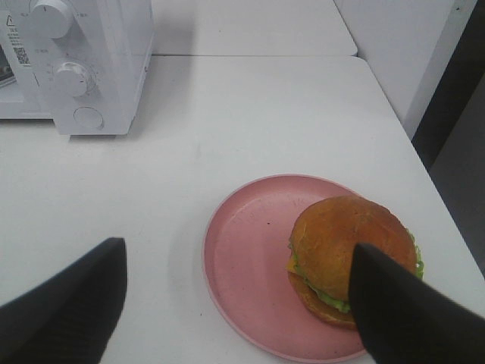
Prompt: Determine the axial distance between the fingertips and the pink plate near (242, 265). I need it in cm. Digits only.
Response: 22.7

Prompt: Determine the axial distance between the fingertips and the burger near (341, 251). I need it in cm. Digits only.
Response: 15.2

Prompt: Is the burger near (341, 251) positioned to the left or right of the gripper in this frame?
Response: right

